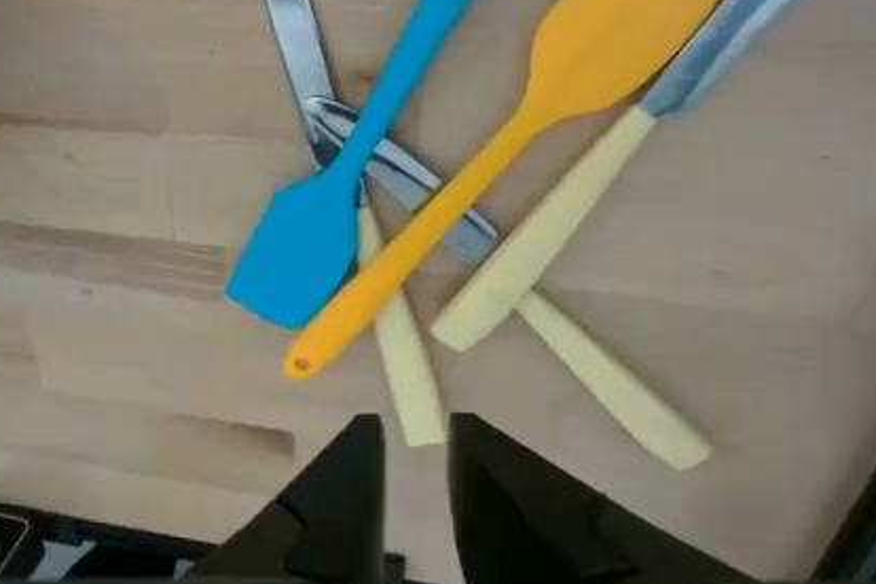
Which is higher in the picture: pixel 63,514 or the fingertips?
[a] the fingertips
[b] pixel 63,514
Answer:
[a]
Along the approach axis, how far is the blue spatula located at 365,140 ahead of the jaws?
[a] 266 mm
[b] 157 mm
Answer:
[b]
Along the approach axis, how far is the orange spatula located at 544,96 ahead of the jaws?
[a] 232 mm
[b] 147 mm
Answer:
[b]
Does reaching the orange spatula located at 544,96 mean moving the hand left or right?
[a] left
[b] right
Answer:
[b]
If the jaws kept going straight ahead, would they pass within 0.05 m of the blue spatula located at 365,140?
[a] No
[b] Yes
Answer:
[b]
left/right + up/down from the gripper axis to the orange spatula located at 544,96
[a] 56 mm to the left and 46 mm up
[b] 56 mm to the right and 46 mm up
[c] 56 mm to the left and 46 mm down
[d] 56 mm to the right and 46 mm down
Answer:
[b]
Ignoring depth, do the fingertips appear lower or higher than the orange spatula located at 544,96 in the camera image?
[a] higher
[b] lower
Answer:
[b]
